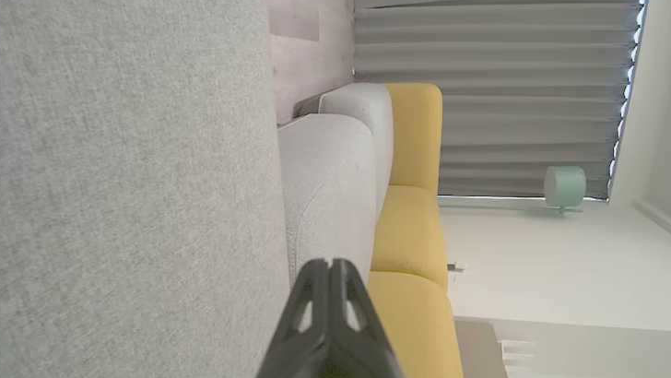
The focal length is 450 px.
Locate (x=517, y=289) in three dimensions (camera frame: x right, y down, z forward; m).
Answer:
(0.911, 0.501, 2.230)

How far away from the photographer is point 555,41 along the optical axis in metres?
3.370

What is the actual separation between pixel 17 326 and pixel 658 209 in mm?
3973

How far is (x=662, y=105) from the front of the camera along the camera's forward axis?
10.887 ft

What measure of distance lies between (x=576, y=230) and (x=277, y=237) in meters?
3.087

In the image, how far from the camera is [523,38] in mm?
3399

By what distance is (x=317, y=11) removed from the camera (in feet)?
7.305

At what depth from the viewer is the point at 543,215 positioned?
330.5 cm

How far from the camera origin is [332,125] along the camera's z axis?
1.319 metres

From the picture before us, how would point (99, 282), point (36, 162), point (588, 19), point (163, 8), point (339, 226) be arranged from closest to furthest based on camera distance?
1. point (36, 162)
2. point (99, 282)
3. point (163, 8)
4. point (339, 226)
5. point (588, 19)

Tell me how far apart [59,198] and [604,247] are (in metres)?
3.132

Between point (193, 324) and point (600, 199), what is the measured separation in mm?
4049

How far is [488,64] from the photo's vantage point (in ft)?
11.409

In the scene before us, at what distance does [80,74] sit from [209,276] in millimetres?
118

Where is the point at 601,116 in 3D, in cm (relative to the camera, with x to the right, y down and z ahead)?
(199.2, -54.0, 345.9)

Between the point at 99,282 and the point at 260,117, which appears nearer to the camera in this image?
the point at 99,282

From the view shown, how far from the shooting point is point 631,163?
3462 millimetres

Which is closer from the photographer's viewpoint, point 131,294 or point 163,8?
point 131,294

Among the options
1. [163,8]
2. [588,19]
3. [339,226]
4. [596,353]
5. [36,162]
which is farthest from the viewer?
[588,19]

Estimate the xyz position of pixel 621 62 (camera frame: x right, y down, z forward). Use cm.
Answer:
(206.0, -91.1, 334.8)

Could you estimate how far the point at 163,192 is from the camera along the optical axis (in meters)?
0.191

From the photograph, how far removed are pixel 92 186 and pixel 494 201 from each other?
12.186ft
